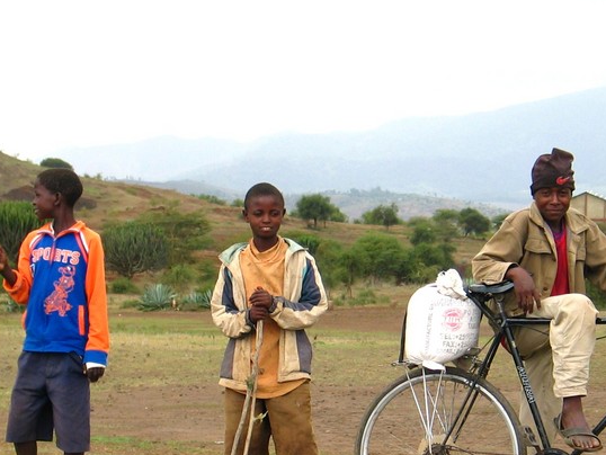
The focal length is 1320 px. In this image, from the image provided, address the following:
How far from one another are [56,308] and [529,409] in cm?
260

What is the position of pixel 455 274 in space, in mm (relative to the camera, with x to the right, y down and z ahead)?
(750, 230, 6480)

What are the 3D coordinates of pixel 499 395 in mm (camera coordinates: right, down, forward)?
(961, 822, 6406)

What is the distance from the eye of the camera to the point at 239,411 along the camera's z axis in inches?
280

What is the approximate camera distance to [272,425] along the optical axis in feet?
23.2

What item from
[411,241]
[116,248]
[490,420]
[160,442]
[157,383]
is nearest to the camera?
[490,420]

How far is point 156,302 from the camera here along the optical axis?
42.6m

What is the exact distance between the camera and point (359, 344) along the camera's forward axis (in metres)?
29.5

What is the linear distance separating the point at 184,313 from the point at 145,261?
18.3 meters

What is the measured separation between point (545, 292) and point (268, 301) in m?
1.41

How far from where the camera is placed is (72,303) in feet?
23.7

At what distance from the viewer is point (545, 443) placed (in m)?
6.38

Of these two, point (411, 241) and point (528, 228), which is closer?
point (528, 228)

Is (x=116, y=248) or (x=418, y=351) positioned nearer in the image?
(x=418, y=351)

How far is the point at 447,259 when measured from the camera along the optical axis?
6255 cm

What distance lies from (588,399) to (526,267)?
13098mm

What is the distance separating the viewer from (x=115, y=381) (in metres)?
22.6

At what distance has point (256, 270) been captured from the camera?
23.3 ft

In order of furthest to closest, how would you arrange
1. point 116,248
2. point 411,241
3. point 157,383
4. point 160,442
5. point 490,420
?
1. point 411,241
2. point 116,248
3. point 157,383
4. point 160,442
5. point 490,420

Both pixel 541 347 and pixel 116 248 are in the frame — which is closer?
pixel 541 347

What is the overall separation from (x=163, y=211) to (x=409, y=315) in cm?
6499

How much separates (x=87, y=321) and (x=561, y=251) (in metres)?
2.58

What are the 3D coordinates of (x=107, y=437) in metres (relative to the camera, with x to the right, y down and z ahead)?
(-2.48, 2.66, 16.66)
